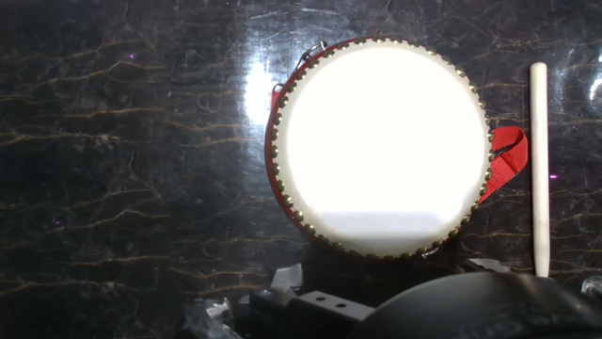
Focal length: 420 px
**Question:** So how far away from us is the surface at x=19, y=212 in this picture?
A. 237 millimetres B. 131 millimetres C. 769 millimetres D. 427 millimetres
**Answer:** D

**Question:** What is the depth separation between the surface at x=338, y=84 and the surface at x=588, y=99, the farther of the two?
A. 197 millimetres B. 110 millimetres
**Answer:** B

**Question:** Where along the depth axis is the surface at x=251, y=81, counting from the camera?
A. 423 millimetres B. 768 millimetres C. 1395 millimetres
**Answer:** A

**Question:** Camera distance of the surface at x=276, y=259?
A. 428 millimetres B. 872 millimetres C. 3621 millimetres D. 1777 millimetres
**Answer:** A

**Question:** how far between the surface at x=276, y=259 and the surface at x=427, y=29
A. 583 millimetres B. 399 millimetres C. 273 millimetres
**Answer:** C

**Question:** Find the distance between the surface at x=552, y=264 and the camera.
A. 229 millimetres B. 426 millimetres
**Answer:** B

